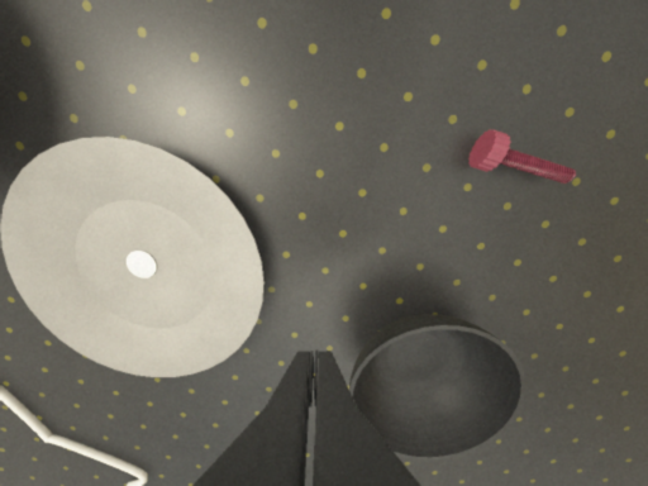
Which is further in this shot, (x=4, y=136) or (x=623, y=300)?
(x=623, y=300)

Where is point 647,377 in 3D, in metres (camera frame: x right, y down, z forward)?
(0.296, 0.123, 0.230)

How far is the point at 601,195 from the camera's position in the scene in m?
0.182

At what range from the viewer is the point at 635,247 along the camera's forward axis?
19.3 centimetres

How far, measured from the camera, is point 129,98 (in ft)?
0.556

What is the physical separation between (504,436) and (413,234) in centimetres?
24.0

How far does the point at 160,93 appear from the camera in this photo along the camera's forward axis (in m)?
0.168

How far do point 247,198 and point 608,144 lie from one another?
254 millimetres

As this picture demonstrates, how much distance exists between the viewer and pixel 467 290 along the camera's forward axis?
207 millimetres

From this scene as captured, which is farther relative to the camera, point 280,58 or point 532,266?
point 532,266

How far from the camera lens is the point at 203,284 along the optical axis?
206 millimetres

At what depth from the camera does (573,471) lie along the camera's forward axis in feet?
0.882

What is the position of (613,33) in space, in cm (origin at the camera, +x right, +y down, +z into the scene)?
(17.6, -12.8, 15.3)

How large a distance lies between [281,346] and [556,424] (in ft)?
0.928

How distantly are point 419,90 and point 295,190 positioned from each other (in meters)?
0.106

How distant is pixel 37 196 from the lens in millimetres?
178

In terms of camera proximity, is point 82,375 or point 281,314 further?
point 82,375
